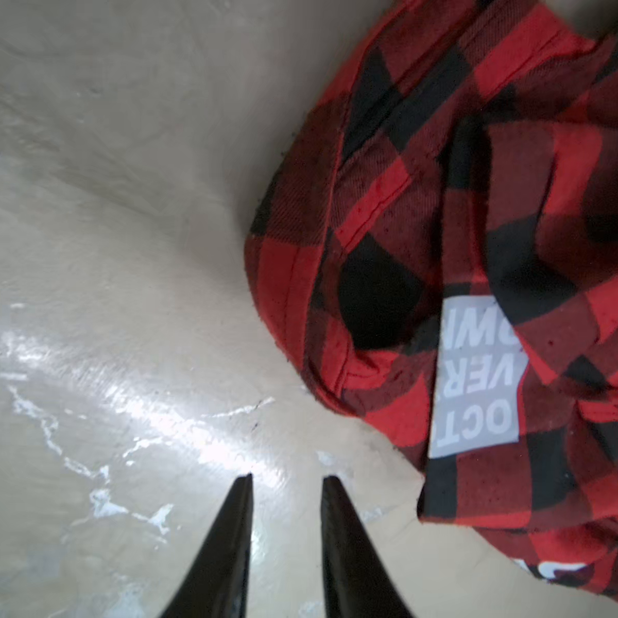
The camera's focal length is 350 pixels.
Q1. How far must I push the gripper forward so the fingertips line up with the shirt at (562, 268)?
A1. About 6.8 centimeters

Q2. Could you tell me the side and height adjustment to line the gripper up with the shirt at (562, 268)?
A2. 11.4 centimeters right / 3.5 centimeters up

